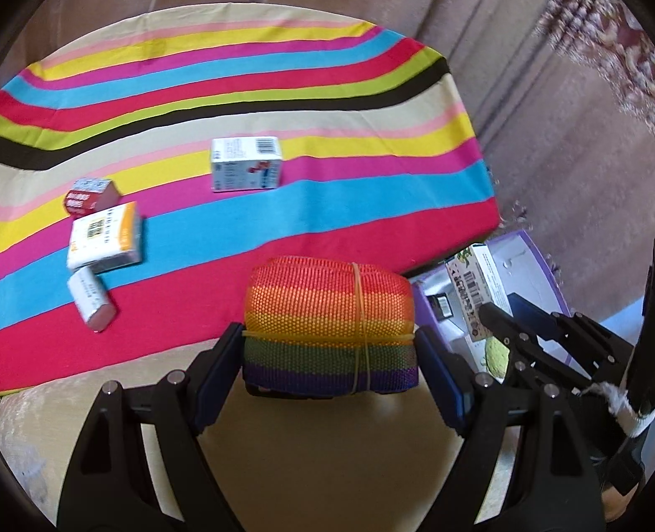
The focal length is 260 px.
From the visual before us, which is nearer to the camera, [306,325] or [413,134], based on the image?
[306,325]

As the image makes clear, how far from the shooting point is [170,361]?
0.14m

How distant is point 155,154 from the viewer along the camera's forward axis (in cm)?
23.8

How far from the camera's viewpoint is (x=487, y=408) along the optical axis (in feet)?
0.19

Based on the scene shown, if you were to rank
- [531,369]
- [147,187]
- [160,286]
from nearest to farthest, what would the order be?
[531,369] < [160,286] < [147,187]

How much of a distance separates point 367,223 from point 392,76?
37.8 cm

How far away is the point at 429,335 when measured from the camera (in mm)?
99

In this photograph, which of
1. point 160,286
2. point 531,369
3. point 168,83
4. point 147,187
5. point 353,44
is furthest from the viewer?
point 353,44

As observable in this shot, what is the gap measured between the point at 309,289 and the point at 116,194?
0.24 metres

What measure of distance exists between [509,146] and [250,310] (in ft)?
3.55

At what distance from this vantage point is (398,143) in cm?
37.7

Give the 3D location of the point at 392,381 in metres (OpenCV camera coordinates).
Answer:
(0.026, 0.047, 0.094)

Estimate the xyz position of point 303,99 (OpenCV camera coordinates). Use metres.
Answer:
(-0.043, -0.287, 0.377)

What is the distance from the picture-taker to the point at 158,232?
0.20 m

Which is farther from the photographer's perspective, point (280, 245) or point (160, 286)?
point (280, 245)

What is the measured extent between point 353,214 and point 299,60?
0.41m

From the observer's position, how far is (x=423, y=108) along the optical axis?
0.39m

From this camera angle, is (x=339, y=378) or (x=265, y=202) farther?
(x=265, y=202)

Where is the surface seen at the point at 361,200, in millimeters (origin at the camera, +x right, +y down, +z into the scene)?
(38, -73, 281)

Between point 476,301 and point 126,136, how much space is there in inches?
17.66

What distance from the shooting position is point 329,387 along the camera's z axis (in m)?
0.09

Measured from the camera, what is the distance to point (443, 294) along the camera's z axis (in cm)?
33.3

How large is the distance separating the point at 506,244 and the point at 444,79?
32.7cm
